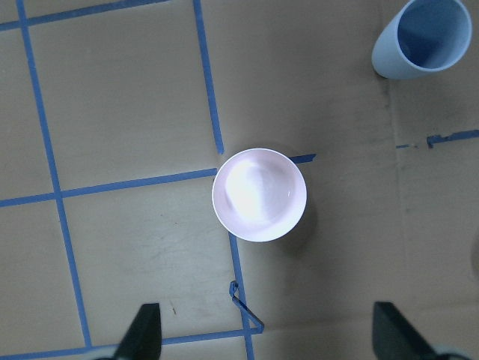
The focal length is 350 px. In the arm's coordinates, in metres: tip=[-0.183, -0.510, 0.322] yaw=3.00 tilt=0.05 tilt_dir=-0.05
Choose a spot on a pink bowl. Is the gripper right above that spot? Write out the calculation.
Pink bowl: pixel (259, 194)
Spot straight below the gripper: (261, 197)
Offset right in the image: about -0.004 m
Offset up in the image: about 0.004 m
Image right, in the arm's axes = (cos(yaw), sin(yaw)) = (cos(3.00), sin(3.00)) = (-0.990, 0.141)
Image up, in the arm's axes = (-sin(yaw), cos(yaw)) = (-0.141, -0.990)
Move = offset right * image right + offset up * image up = -0.004 * (-0.990, 0.141) + 0.004 * (-0.141, -0.990) = (0.003, -0.005) m
New position = tip + move = (-0.183, -0.510) + (0.003, -0.005) = (-0.180, -0.515) m
Length of the move = sqrt(0.003^2 + (-0.005)^2) = 0.006 m
Lined up (within 0.02 m)? 0.006 < 0.02, so yes
